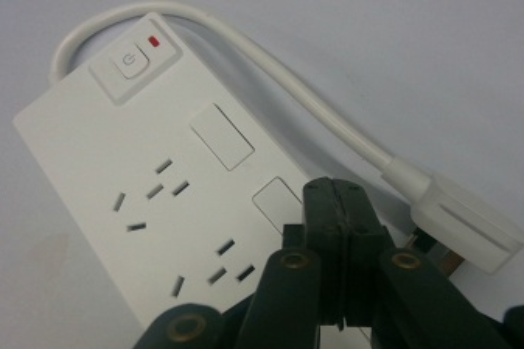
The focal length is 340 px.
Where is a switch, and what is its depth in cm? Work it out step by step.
Location: (128, 58)
Opposite edges: (119, 67), (141, 50)
Size in the image = √((141 - 119)² + (67 - 50)²) = 28 px
Actual size ≈ 1.2 cm
Depth = focal length · actual size / size in the image = 340 · 1.2 / 28 = 14.6 cm
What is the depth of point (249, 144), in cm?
13.5
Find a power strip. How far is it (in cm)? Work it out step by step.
Location: (176, 181)
Opposite edges: (87, 239), (250, 114)
Size in the image = √((250 - 87)² + (239 - 114)²) = 205 px
Actual size ≈ 8.3 cm
Depth = focal length · actual size / size in the image = 340 · 8.3 / 205 = 13.8 cm
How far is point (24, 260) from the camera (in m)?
0.161
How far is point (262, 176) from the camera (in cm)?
13.2
